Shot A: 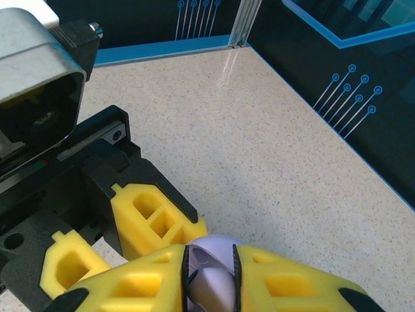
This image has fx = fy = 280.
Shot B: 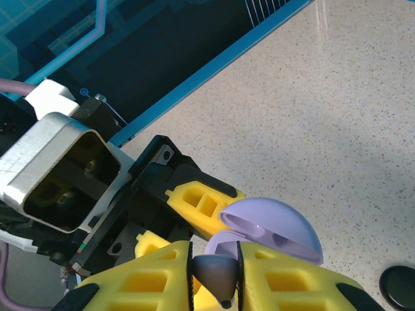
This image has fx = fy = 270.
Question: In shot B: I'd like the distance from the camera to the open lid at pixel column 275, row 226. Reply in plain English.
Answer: Maybe 10.9 centimetres.

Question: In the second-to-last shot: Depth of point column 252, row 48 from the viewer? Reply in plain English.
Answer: I'd estimate 80.8 centimetres.

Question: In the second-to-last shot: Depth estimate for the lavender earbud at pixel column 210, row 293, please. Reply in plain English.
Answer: Looks like 8.9 centimetres.

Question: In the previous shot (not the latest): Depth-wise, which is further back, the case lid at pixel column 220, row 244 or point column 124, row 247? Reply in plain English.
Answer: The more distant is point column 124, row 247.

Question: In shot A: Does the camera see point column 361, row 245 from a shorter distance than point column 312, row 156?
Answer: Yes.

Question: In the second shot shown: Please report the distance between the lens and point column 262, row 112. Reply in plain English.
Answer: Estimated at 53.0 centimetres.

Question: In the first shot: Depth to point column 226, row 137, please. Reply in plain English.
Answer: Maybe 56.4 centimetres.

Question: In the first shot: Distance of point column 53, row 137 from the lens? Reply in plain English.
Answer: Estimated at 9.9 centimetres.

